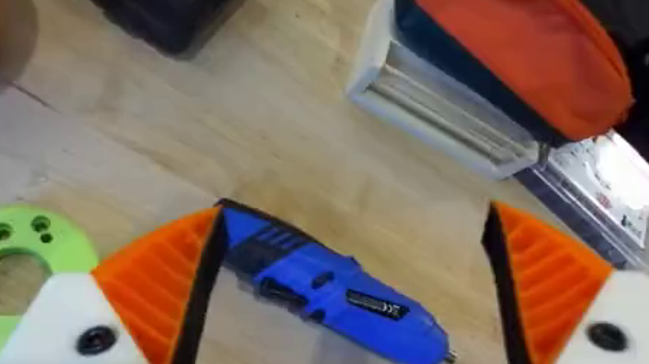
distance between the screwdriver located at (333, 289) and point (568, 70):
0.270 meters
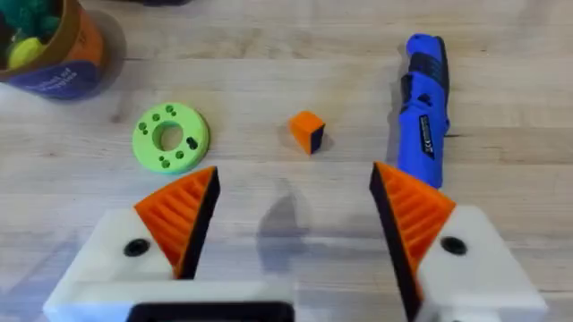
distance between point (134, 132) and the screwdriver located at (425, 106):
0.340 meters
